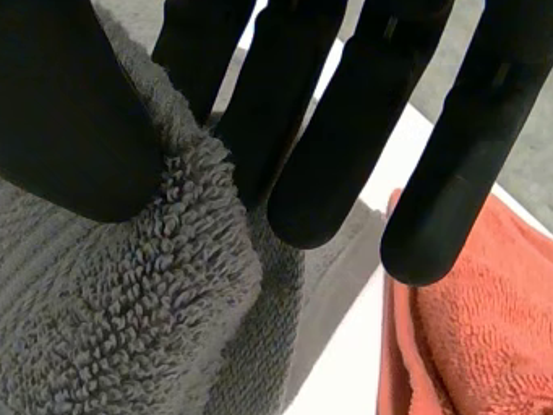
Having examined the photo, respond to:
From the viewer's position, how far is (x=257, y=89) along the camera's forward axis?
132 millimetres

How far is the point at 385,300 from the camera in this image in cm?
31.5

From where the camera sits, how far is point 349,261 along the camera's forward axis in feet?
1.058

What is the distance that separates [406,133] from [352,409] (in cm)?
35.9

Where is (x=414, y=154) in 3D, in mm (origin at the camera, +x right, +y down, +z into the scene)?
(109, -41, 529)

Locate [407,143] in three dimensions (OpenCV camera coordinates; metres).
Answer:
(0.107, -0.052, 0.543)

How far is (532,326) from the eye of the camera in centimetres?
26.0

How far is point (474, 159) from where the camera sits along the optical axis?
4.91 inches

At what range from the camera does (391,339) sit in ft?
0.931

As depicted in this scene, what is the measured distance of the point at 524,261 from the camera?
1.136 feet

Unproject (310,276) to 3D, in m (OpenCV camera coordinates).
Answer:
(0.015, 0.032, 0.290)

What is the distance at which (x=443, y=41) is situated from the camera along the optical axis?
62.6cm

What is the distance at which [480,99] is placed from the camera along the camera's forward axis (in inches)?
4.95
